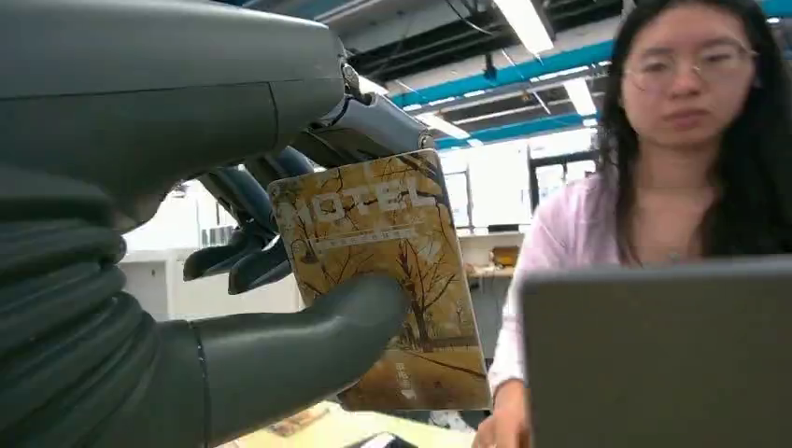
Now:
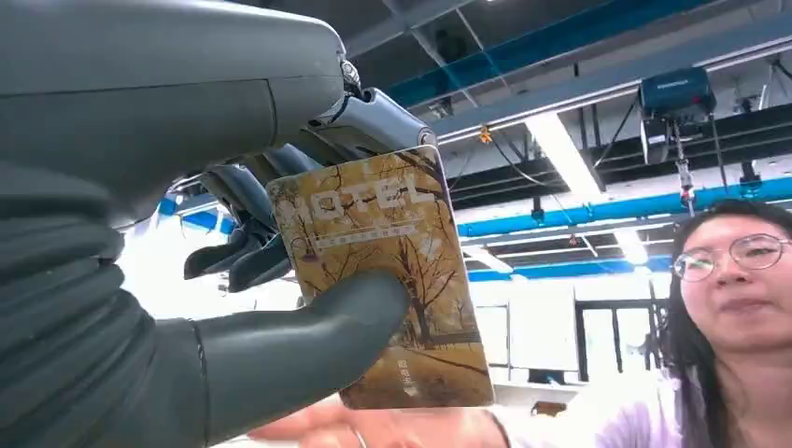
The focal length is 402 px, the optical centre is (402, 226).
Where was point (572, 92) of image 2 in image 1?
out of view
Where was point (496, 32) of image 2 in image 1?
out of view
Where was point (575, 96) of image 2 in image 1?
out of view
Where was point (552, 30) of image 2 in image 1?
out of view
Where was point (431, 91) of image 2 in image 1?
out of view
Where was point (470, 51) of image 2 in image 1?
out of view
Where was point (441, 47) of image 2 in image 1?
out of view
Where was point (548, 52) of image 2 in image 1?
out of view
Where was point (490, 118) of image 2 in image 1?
out of view
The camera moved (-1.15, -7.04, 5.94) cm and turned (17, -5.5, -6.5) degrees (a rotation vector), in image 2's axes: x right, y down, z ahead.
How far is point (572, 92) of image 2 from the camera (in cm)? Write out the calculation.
In image 1: out of view, so can't triangulate
Estimated depth ≈ 227.3 cm
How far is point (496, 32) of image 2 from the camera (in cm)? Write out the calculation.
In image 1: out of view, so can't triangulate
Estimated depth ≈ 243.4 cm
